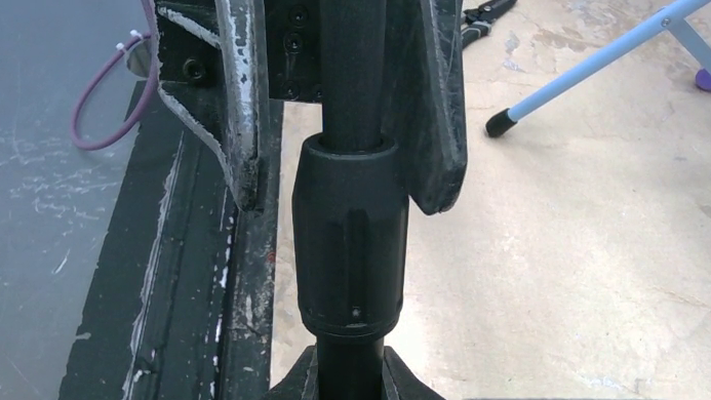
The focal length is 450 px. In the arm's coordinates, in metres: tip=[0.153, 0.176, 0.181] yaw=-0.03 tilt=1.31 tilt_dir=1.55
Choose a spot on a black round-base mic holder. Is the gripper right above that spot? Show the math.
Black round-base mic holder: pixel (351, 244)
Spot straight below the gripper: (350, 359)
Error right in the picture ≈ 0.004 m
Error up in the picture ≈ 0.001 m
Picture right, in the arm's axes = (cos(yaw), sin(yaw)) = (cos(-0.03), sin(-0.03)) = (1.000, -0.030)
Picture up, in the arm's axes = (-sin(yaw), cos(yaw)) = (0.030, 1.000)
Move = error right · picture right + error up · picture up = 0.004 · (1.000, -0.030) + 0.001 · (0.030, 1.000) = (0.004, 0.001) m
Goal = tip + move = (0.153, 0.176) + (0.004, 0.001) = (0.157, 0.177) m
Length of the move = √(0.004² + 0.001²) = 0.004 m
Lined up (within 0.02 m)? 0.004 < 0.02, so yes
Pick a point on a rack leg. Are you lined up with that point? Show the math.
Rack leg: pixel (613, 54)
Spot straight below the gripper: (350, 359)
Error right in the picture ≈ 0.197 m
Error up in the picture ≈ 0.255 m
Picture right, in the arm's axes = (cos(yaw), sin(yaw)) = (cos(-0.03), sin(-0.03)) = (1.000, -0.030)
Picture up, in the arm's axes = (-sin(yaw), cos(yaw)) = (0.030, 1.000)
Move = error right · picture right + error up · picture up = 0.197 · (1.000, -0.030) + 0.255 · (0.030, 1.000) = (0.205, 0.249) m
Goal = tip + move = (0.153, 0.176) + (0.205, 0.249) = (0.358, 0.425) m
Length of the move = √(0.205² + 0.249²) = 0.323 m
Lined up (within 0.02 m)? 0.323 ≥ 0.02, so no
